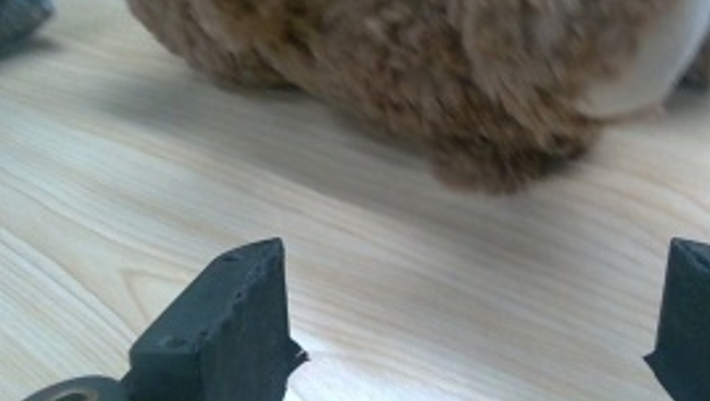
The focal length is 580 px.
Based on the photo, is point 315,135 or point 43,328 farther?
point 315,135

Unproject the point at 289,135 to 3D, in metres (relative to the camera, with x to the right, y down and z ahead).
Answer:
(-0.030, -0.030, 0.275)

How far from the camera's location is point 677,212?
7.50 inches

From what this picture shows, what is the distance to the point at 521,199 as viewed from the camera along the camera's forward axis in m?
0.211

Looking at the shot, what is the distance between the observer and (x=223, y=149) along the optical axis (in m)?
0.275

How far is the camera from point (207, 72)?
346 mm

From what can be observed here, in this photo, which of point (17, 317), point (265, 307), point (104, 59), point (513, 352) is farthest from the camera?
point (104, 59)

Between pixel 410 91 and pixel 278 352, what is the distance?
148mm

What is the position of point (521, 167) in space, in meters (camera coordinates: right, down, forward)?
(0.067, -0.013, 0.226)

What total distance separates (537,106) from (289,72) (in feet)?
0.377

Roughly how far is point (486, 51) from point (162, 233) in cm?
13.9

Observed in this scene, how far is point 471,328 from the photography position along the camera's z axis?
16.7 centimetres

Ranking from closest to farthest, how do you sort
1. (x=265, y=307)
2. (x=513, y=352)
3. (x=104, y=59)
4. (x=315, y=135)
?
1. (x=265, y=307)
2. (x=513, y=352)
3. (x=315, y=135)
4. (x=104, y=59)

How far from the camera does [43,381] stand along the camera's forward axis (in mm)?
181

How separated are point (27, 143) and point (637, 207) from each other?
0.946ft

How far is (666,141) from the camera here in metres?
0.225

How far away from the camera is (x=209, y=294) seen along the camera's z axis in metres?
0.081

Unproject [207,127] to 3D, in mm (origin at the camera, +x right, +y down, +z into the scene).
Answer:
(-71, -35, 293)

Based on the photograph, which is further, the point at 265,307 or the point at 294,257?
the point at 294,257

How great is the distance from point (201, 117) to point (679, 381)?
26.3cm

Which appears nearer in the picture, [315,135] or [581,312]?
[581,312]

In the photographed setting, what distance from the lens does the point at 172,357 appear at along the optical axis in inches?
2.61

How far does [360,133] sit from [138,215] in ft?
0.328
